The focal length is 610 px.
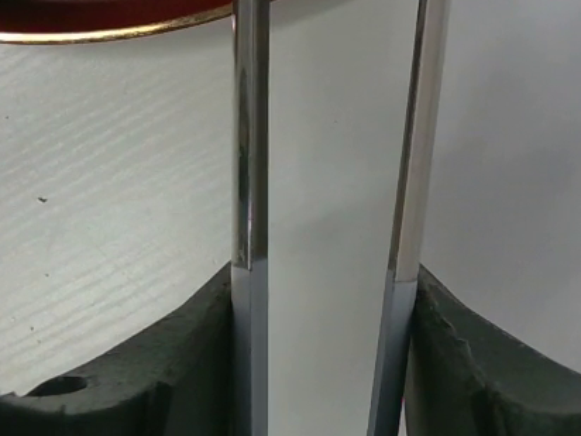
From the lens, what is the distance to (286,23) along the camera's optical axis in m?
0.17

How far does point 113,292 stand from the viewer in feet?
0.63

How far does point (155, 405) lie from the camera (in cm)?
6.6

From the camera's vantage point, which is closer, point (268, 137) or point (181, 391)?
point (181, 391)

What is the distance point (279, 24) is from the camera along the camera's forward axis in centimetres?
17.3

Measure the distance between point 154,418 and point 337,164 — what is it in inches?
5.09

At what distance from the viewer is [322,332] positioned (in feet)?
0.65

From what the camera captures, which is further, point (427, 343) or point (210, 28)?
point (210, 28)

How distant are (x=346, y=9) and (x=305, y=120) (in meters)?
0.03

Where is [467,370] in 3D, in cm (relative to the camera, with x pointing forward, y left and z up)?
(7.9, -2.3, -2.0)

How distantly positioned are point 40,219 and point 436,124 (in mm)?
122

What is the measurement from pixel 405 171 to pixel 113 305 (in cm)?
10.0

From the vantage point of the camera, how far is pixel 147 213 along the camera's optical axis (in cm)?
18.6

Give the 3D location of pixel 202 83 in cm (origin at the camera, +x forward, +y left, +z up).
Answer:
(17.7, 2.5, 3.9)

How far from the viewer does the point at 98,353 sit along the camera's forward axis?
198 millimetres

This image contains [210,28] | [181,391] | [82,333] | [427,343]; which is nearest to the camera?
[181,391]

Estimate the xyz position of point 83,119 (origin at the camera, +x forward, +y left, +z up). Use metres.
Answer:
(0.178, 0.059, 0.028)

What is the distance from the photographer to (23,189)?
18.3 cm

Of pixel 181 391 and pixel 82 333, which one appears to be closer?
pixel 181 391

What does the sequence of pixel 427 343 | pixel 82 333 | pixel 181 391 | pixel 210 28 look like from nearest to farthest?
1. pixel 181 391
2. pixel 427 343
3. pixel 210 28
4. pixel 82 333

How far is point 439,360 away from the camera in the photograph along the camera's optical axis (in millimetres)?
89

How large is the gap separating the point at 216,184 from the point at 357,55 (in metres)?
0.06

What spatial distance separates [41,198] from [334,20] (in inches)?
3.95
